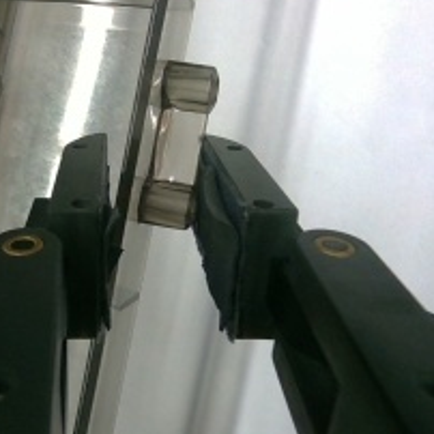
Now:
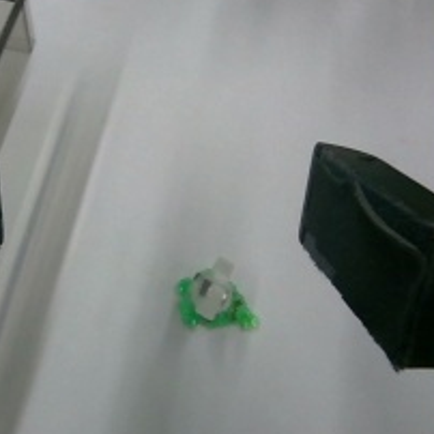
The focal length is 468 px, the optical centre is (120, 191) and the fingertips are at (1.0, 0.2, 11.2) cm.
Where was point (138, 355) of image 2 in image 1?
[428, 177]
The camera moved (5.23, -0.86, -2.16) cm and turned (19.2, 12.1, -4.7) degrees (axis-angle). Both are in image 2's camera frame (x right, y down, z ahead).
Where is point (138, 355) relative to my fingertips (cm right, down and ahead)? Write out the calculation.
Same point in image 1: (428, 177)
Lens distortion: small
Corrected for the turn = (428, 177) rotated by (-19.2, -12.1, 4.7) degrees = (307, 352)
Shift in x = 307 - 138 = 169 px
Pixels from centre = 307 - 120 = 187 px
Depth = (focal length * move right - pixels from centre * move ahead) / shift = (468 * 5.23 - 187 * (-2.16)) / 169 = (2447.64 - (-403.92)) / 169 = 2851.56 / 169 = 16.9 cm
Right of the camera = (x - centre x) * depth / focal length = (138 - 120) * 16.9 / 468 = 0.7 cm
Down from the camera = (y - centre y) * depth / focal length = (355 - 191) * 16.9 / 468 = 5.9 cm
From the fingertips = (right, down, depth) - fingertips = (0.7, 5.9, 16.9) - (1.0, 0.2, 11.2) = (-0.3, 5.7, 5.7) cm
Between the fingers? no
